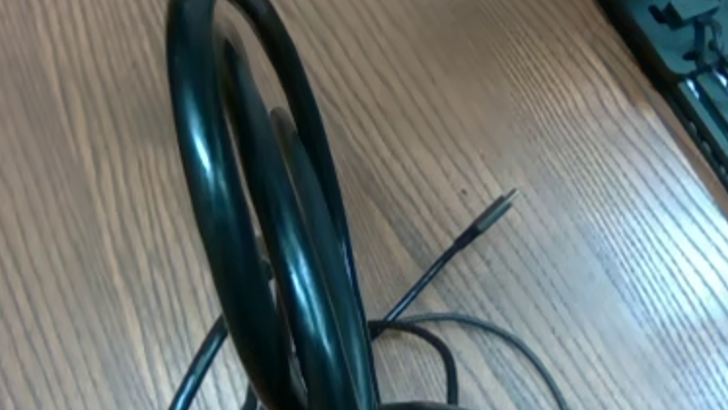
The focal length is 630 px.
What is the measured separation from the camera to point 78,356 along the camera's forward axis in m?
0.373

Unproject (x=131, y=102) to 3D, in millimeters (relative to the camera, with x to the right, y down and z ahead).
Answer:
(-156, -69, 437)

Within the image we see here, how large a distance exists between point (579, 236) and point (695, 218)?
0.072 metres

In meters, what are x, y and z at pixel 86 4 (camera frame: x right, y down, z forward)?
(-0.199, -0.143, 0.471)

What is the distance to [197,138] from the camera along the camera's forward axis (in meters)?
0.073

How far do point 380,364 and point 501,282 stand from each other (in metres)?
0.086

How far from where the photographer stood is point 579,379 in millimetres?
346

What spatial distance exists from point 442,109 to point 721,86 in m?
0.172

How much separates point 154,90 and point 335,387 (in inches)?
15.70

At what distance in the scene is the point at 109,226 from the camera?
403 millimetres

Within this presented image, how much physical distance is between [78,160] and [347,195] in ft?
0.589

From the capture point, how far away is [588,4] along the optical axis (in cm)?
44.0

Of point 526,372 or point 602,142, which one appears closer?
point 526,372

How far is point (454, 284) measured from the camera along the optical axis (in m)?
0.373

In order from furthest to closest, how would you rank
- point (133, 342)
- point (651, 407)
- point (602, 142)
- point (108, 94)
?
point (108, 94) > point (602, 142) > point (133, 342) > point (651, 407)

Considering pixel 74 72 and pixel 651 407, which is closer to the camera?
pixel 651 407

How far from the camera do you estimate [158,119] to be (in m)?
0.430

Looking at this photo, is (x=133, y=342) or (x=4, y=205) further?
(x=4, y=205)

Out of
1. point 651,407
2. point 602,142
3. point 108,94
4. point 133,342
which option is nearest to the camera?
point 651,407

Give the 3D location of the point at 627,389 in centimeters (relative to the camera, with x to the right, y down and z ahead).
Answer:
(14.8, 10.3, 34.2)

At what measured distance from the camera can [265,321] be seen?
0.077 meters

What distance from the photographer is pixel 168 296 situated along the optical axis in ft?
1.257

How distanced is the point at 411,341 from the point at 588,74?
21.2 centimetres
